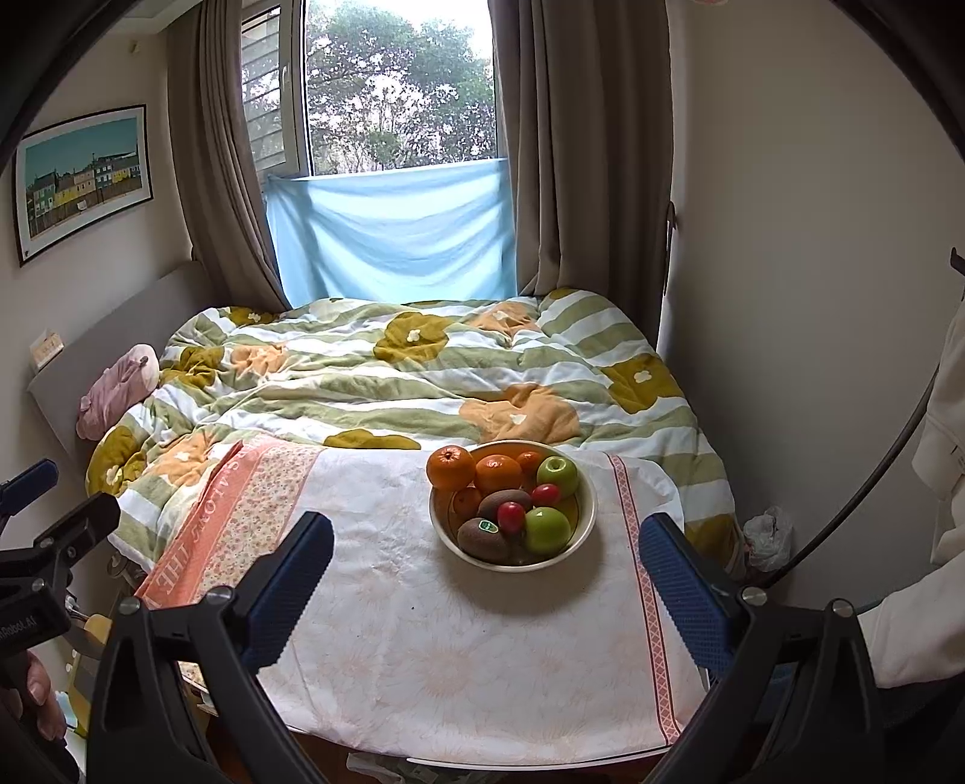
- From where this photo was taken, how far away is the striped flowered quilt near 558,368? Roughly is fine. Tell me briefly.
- 96 cm, roughly.
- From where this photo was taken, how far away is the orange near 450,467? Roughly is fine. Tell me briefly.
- 42 cm, roughly.
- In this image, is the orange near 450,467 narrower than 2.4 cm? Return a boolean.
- False
